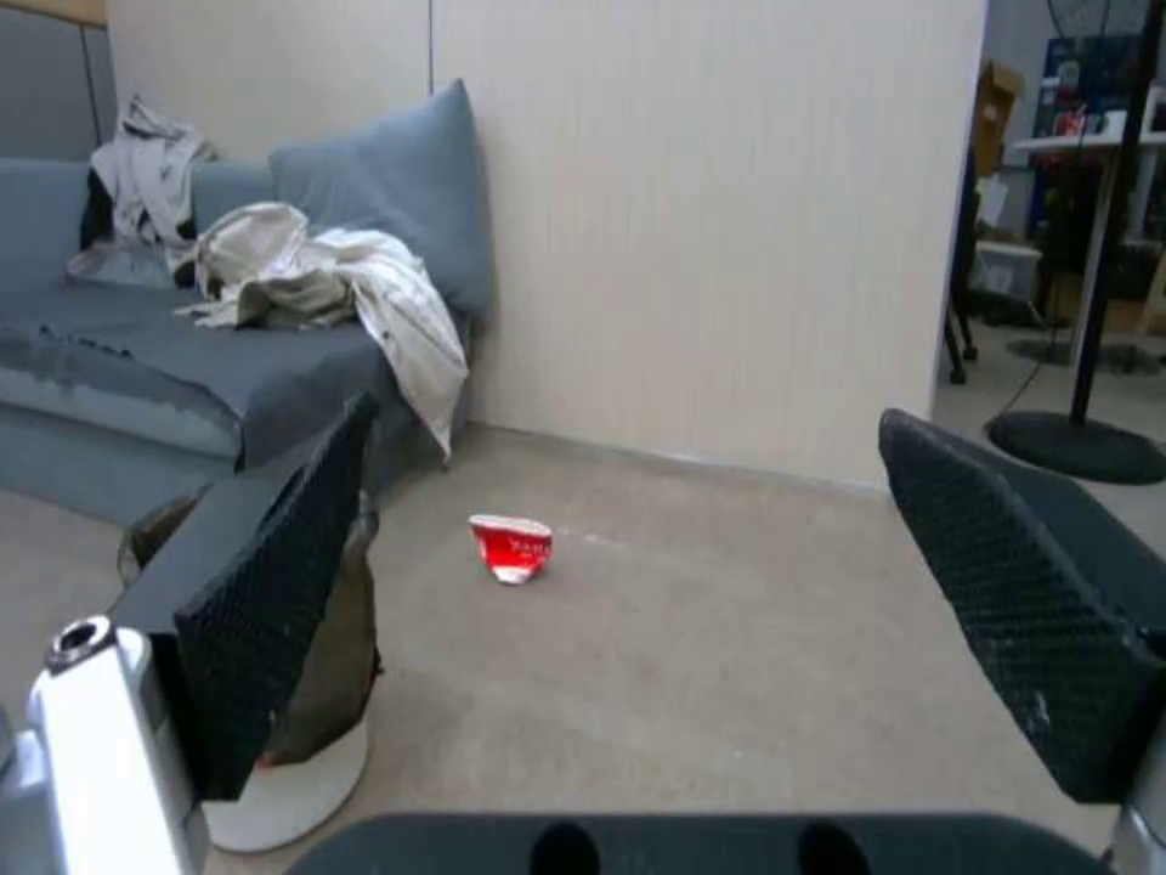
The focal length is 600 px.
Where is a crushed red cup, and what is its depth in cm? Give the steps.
Location: (511, 548)
Edge pixels: (479, 550), (552, 550)
Apparent span = 552 - 479 = 73 px
True span ≈ 13.3 cm
Depth = focal length * true span / apparent span = 600 * 13.3 / 73 = 109.3 cm
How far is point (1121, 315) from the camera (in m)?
3.127
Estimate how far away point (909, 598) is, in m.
1.029
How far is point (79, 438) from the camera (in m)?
1.186
